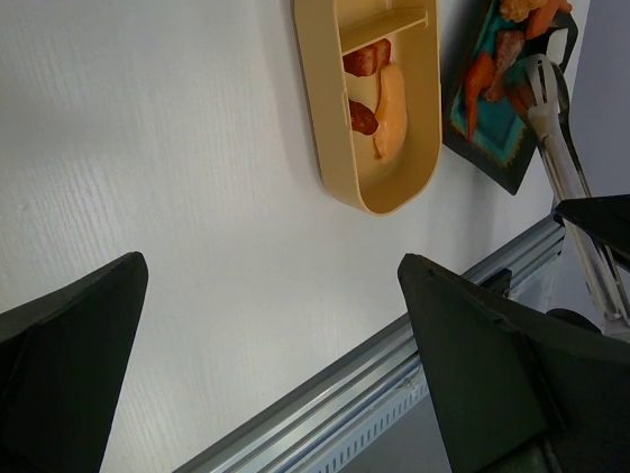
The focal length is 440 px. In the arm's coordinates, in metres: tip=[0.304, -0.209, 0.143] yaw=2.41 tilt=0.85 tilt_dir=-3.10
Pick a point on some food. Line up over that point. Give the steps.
Food: pixel (371, 57)
Going straight down, the gripper lands at: (130, 184)
Offset right in the picture ≈ 0.166 m
Offset up in the picture ≈ 0.071 m
Picture right, in the arm's axes = (cos(yaw), sin(yaw)) = (cos(2.41), sin(2.41)) = (-0.744, 0.668)
Picture up, in the arm's axes = (-sin(yaw), cos(yaw)) = (-0.668, -0.744)
Move = offset right · picture right + offset up · picture up = 0.166 · (-0.744, 0.668) + 0.071 · (-0.668, -0.744) = (-0.171, 0.058) m
Target = tip + move = (0.304, -0.209) + (-0.171, 0.058) = (0.133, -0.151) m
Distance to move = √((-0.171)² + 0.058²) = 0.181 m
Lined up before moving (within 0.02 m)? 0.181 ≥ 0.02, so no
